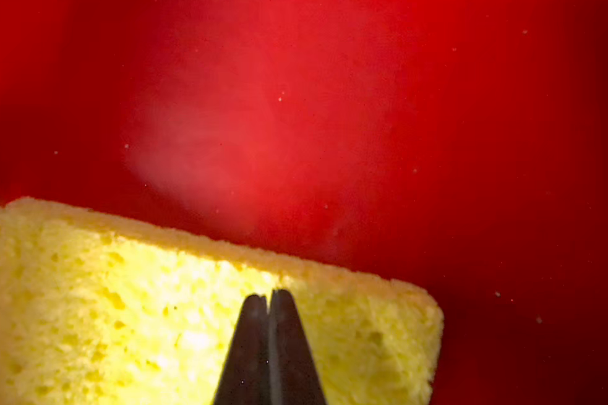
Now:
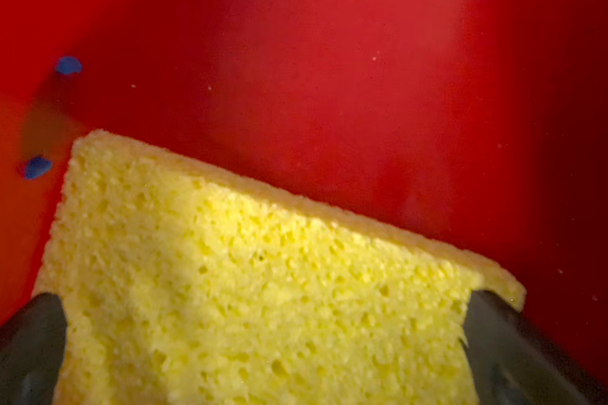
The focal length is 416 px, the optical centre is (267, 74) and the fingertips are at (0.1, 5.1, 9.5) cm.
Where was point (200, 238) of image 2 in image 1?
[114, 293]
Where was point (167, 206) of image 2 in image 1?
[79, 264]
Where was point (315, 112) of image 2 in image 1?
[230, 157]
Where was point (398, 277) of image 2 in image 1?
[311, 314]
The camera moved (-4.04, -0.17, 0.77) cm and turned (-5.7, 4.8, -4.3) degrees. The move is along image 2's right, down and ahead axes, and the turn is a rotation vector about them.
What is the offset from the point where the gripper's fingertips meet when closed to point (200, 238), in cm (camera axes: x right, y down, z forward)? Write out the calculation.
Match in image 1: (114, 293)
Lens distortion: small
With the camera's turn undone = (114, 293) rotated by (5.7, -4.8, 4.3) degrees = (67, 236)
Disparity in x = 67 - 200 = -133 px
Pixels from centre = 67 - 267 = -200 px
Depth = (focal length × move right - pixels from centre × move ahead) / disparity = (416 × (-4.04) - (-200) × 0.77) / (-133) = (-1680.64 - (-154)) / (-133) = -1526.64 / (-133) = 11.5 cm
Right of the camera ≈ -1.8 cm
Down from the camera ≈ 4.2 cm
From the fingertips = (right, down, depth) - fingertips = (-1.8, 4.2, 11.5) - (0.1, 5.1, 9.5) = (-1.9, -0.9, 2.0) cm
Would closing now pinch that exact spot? no
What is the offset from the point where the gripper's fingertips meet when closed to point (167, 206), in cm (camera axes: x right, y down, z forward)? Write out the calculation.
Match in image 1: (79, 264)
Lens distortion: small
With the camera's turn undone = (79, 264) rotated by (5.7, -4.8, 4.3) degrees = (31, 207)
Disparity in x = 31 - 167 = -136 px
Pixels from centre = 31 - 267 = -236 px
Depth = (focal length × move right - pixels from centre × move ahead) / disparity = (416 × (-4.04) - (-236) × 0.77) / (-136) = (-1680.64 - (-181.72)) / (-136) = -1498.92 / (-136) = 11.0 cm
Right of the camera ≈ -2.6 cm
Down from the camera ≈ 3.2 cm
From the fingertips = (right, down, depth) - fingertips = (-2.6, 3.2, 11.0) - (0.1, 5.1, 9.5) = (-2.7, -1.9, 1.5) cm
Would closing now pinch that exact spot? no
